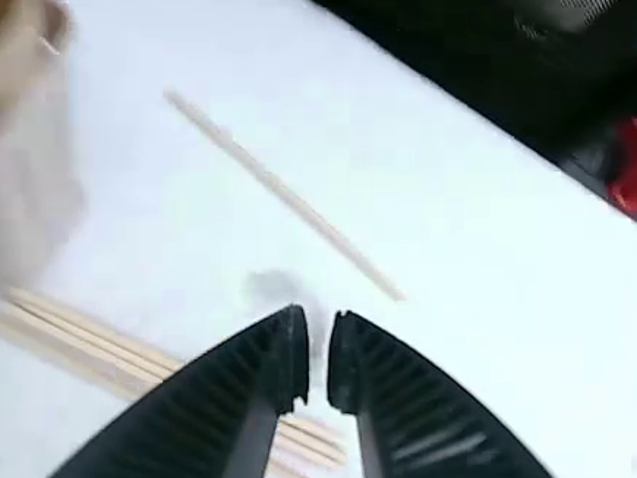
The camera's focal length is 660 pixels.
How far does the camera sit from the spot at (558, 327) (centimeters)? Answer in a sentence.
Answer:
The range from the camera to the spot at (558, 327) is 45.1 cm.
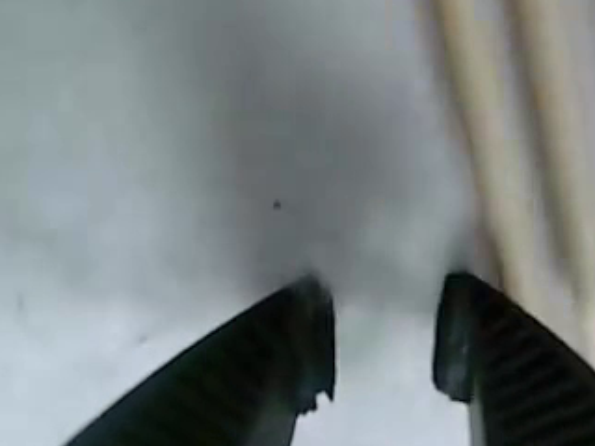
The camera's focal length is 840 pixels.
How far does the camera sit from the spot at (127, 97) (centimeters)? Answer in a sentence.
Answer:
The range from the camera to the spot at (127, 97) is 12.9 cm.
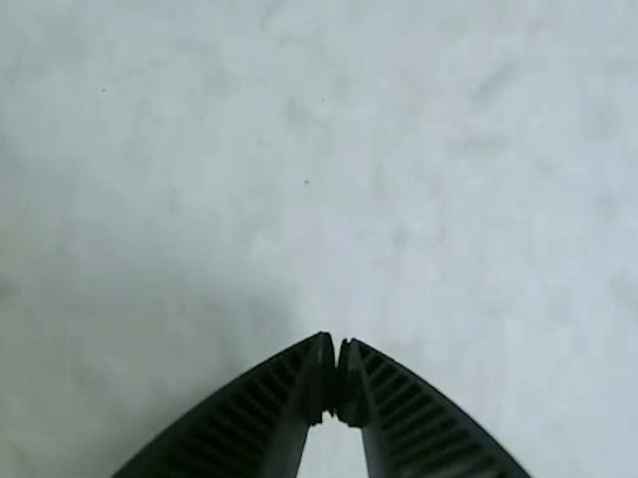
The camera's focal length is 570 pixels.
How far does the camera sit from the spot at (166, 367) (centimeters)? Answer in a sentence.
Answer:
The range from the camera to the spot at (166, 367) is 15.6 cm.
